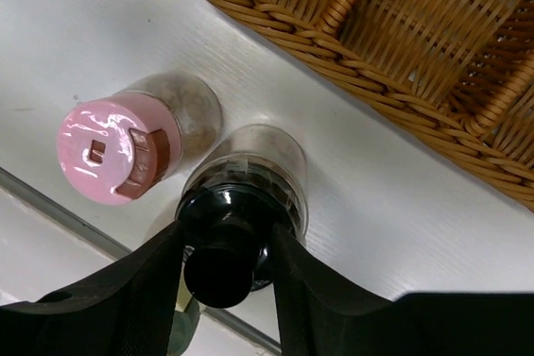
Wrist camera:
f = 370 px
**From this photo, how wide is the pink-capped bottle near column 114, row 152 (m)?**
0.045 metres.

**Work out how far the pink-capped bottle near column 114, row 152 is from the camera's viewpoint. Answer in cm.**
15.6 centimetres.

